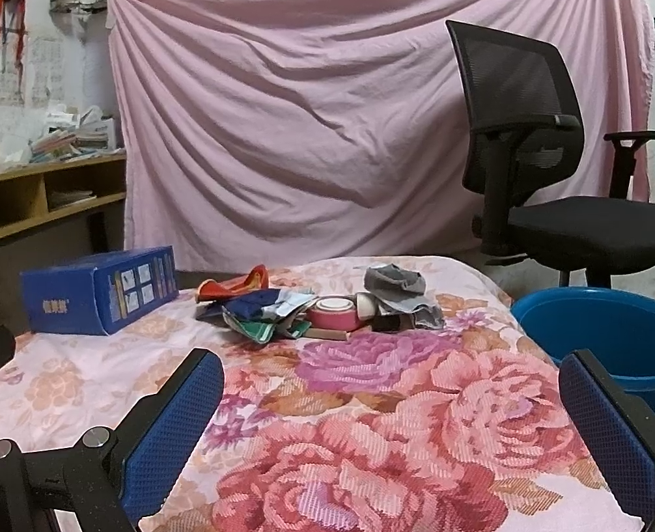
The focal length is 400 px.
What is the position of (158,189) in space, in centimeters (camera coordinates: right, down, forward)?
(-60.8, -25.9, 131.9)

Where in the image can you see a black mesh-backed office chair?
(555, 165)

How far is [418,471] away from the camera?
0.185 meters

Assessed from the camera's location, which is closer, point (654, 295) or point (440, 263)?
point (440, 263)

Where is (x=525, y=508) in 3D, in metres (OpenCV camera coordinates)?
(0.086, 0.116, 0.145)

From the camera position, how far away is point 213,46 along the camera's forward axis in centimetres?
118.8

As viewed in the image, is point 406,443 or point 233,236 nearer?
point 406,443

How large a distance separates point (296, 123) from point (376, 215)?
39.5 cm

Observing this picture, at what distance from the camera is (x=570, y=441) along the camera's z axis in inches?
7.24

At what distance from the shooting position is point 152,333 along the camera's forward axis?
0.403 metres

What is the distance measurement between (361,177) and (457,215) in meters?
0.333

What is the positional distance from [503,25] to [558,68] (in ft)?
0.854

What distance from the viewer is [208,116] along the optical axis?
1.241 meters

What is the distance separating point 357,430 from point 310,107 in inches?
45.90

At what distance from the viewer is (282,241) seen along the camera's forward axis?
133.0cm

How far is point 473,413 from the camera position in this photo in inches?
8.98

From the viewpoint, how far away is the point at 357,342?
353mm

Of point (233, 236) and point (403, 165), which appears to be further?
point (233, 236)

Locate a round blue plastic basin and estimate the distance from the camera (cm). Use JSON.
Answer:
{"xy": [613, 342], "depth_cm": 48.3}
